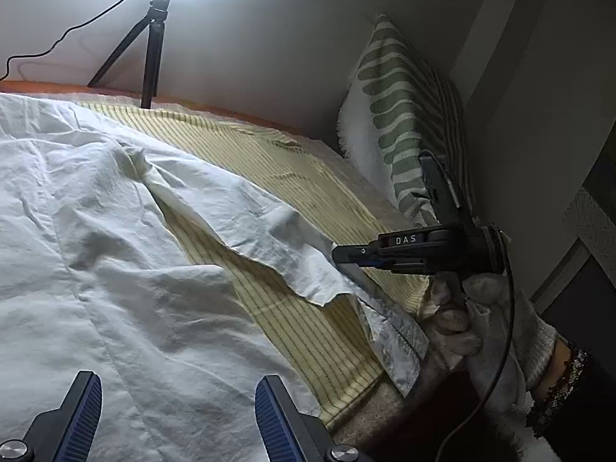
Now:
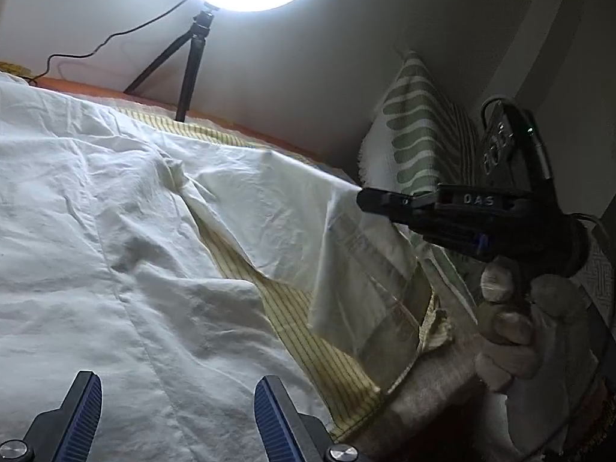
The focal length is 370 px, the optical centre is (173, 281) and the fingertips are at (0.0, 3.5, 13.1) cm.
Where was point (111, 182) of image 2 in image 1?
[68, 178]
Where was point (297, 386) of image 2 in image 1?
[279, 373]
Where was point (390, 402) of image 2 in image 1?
[385, 377]
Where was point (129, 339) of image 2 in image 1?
[89, 340]
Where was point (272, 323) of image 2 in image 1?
[247, 307]
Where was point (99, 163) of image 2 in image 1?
[57, 160]
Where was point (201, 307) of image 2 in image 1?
[166, 298]
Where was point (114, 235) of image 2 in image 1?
[71, 232]
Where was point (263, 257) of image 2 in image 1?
[236, 237]
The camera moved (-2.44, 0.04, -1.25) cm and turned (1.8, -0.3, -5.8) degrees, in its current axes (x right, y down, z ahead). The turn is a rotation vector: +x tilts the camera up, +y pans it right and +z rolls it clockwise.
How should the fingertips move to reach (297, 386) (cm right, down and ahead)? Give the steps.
Same point in image 1: (279, 373)
Lens distortion: too large to triangulate
Depth ≈ 24.8 cm
Right of the camera ≈ 8.9 cm
Down from the camera ≈ 7.5 cm
Offset = (right, down, depth) - fingertips = (8.9, 7.5, 24.8) - (0.0, 3.5, 13.1) = (8.9, 4.0, 11.7) cm
Would closing now pinch that exact spot? no
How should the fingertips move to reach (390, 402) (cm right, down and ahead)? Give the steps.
Same point in image 1: (385, 377)
Lens distortion: too large to triangulate
Depth ≈ 28.8 cm
Right of the camera ≈ 20.2 cm
Down from the camera ≈ 11.2 cm
Offset = (right, down, depth) - fingertips = (20.2, 11.2, 28.8) - (0.0, 3.5, 13.1) = (20.2, 7.7, 15.7) cm
Would closing now pinch that exact spot? no
